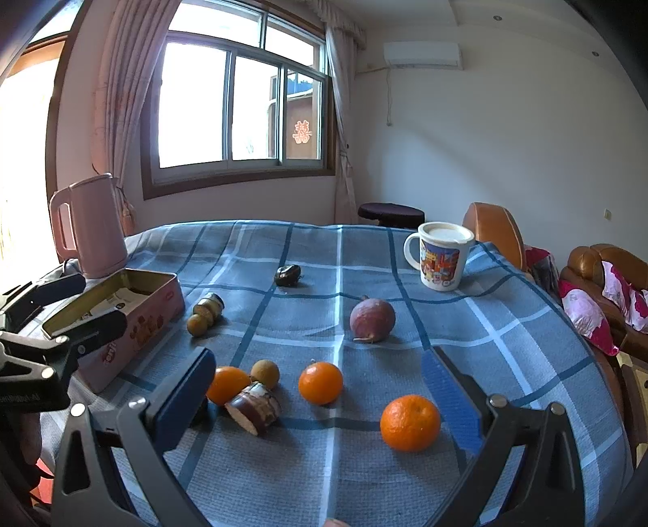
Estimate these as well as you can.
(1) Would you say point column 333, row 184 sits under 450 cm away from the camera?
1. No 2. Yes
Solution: 2.
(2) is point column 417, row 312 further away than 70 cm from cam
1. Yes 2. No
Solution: 2.
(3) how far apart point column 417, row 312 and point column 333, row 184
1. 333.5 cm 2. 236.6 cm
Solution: 2.
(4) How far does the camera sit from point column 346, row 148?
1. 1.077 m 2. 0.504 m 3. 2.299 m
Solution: 3.
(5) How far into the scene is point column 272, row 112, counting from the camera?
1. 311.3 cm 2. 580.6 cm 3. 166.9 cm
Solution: 3.
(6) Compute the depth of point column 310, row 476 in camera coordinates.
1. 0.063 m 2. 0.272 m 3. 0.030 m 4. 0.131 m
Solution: 4.
